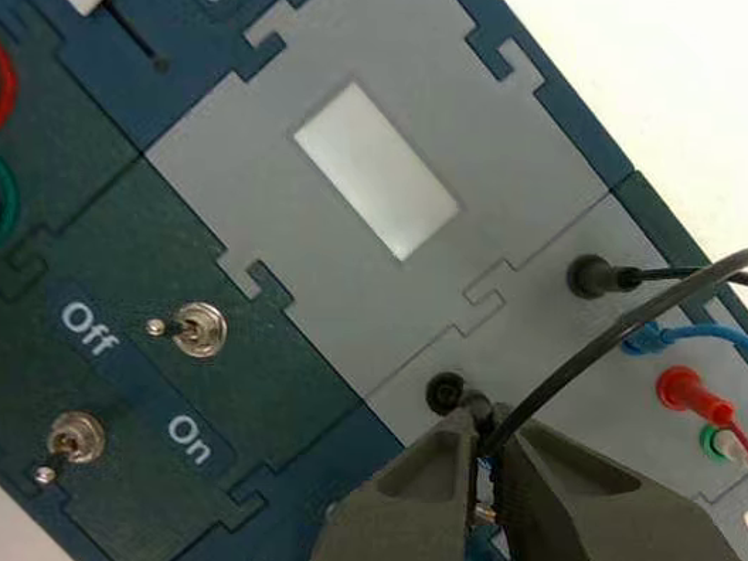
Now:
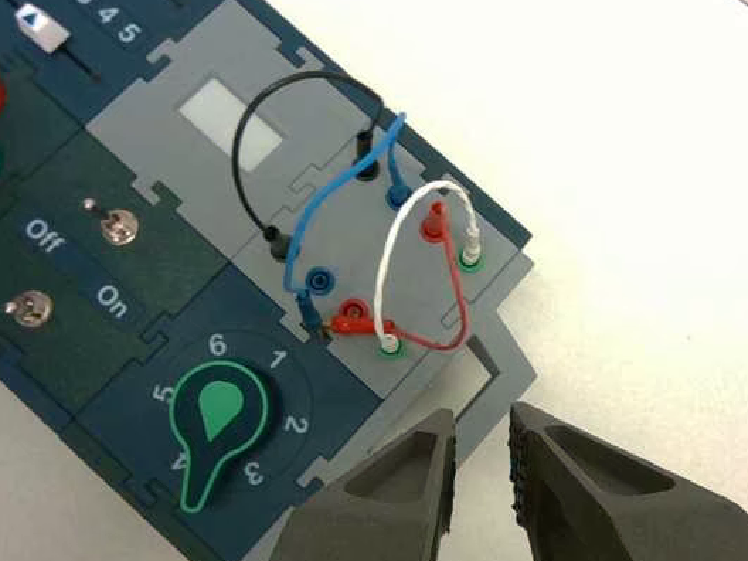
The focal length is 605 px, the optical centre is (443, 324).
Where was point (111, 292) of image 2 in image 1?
[187, 426]
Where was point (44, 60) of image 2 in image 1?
[77, 24]
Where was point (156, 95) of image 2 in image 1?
[259, 107]
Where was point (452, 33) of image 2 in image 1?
out of view
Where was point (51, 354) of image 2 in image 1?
[106, 503]
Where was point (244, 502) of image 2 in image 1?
out of view
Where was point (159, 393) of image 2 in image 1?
out of view
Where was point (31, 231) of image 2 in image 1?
[70, 320]
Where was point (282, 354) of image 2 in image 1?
hidden
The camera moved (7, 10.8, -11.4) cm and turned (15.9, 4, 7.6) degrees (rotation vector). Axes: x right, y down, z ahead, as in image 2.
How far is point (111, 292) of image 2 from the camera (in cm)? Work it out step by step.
Match in image 1: (187, 426)
Lens distortion: small
With the camera's turn undone = (187, 426) rotated by (-15.9, -4, -7.6) degrees = (136, 661)
Disparity in y = 661 - 292 = 369 px
Pixels from centre = 661 - 324 = 337 px
Depth = (focal length * move down - pixels from centre * move ahead) / disparity = (605 * 10.8 - 337 * (-11.4)) / 369 = (6534 - (-3841.8)) / 369 = 10375.8 / 369 = 28.1 cm
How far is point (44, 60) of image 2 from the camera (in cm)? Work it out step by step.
Match in image 1: (77, 24)
Lens distortion: small
With the camera's turn undone = (77, 24) rotated by (-15.9, -4, -7.6) degrees = (25, 253)
Disparity in y = 253 - 60 = 193 px
Pixels from centre = 253 - 324 = -71 px
Depth = (focal length * move down - pixels from centre * move ahead) / disparity = (605 * 10.8 - (-71) * (-11.4)) / 193 = (6534 - 809.4) / 193 = 5724.6 / 193 = 29.7 cm
